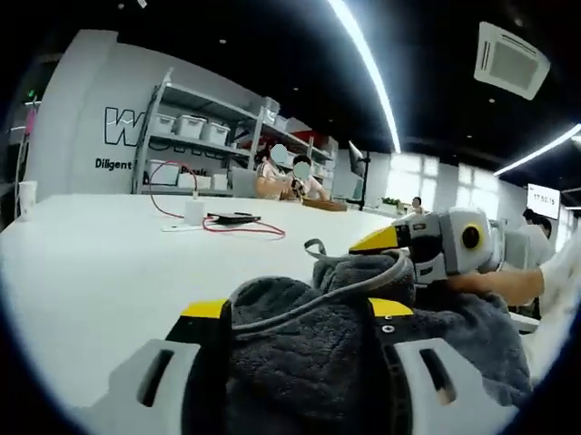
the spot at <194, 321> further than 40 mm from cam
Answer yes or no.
Yes
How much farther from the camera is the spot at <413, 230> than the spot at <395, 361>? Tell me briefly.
140 mm.
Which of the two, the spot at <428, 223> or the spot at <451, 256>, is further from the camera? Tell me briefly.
The spot at <428, 223> is deeper.
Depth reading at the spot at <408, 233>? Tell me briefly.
That's 190 mm.
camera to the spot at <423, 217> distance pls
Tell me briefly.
Looks like 189 mm.
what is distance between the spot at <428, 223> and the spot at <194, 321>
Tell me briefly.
Roughly 235 mm in a straight line.
